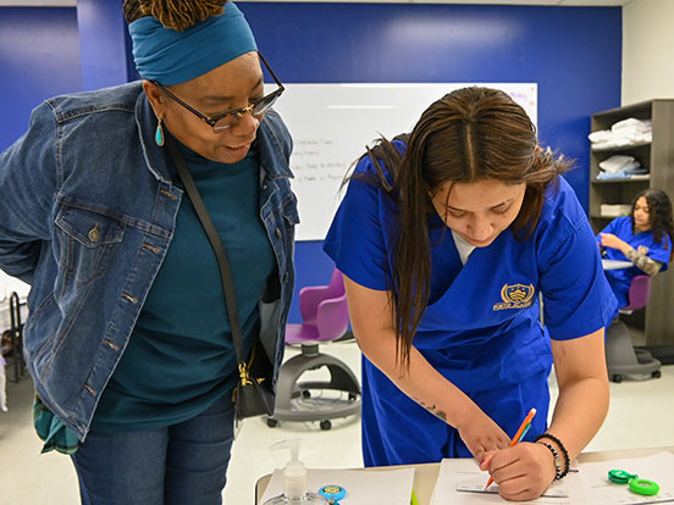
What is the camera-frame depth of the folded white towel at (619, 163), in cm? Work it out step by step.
Edges: (599, 167), (638, 161)
True size across the view ≈ 32.1 cm
Size in the image = √((638 − 599)² + (167 − 161)²) = 39 px
Focal length ≈ 640 px
Depth = focal length × true size ÷ size in the image = 640 × 32.1 ÷ 39 = 526.8 cm
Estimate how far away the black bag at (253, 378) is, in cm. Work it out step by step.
Edges: (256, 345), (265, 415)
True size across the view ≈ 13.1 cm
Size in the image = √((265 − 256)² + (415 − 345)²) = 71 px
Depth = focal length × true size ÷ size in the image = 640 × 13.1 ÷ 71 = 118.1 cm
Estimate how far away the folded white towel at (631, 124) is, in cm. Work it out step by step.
Edges: (611, 126), (651, 123)
True size across the view ≈ 30.4 cm
Size in the image = √((651 − 611)² + (126 − 123)²) = 40 px
Depth = focal length × true size ÷ size in the image = 640 × 30.4 ÷ 40 = 486.4 cm
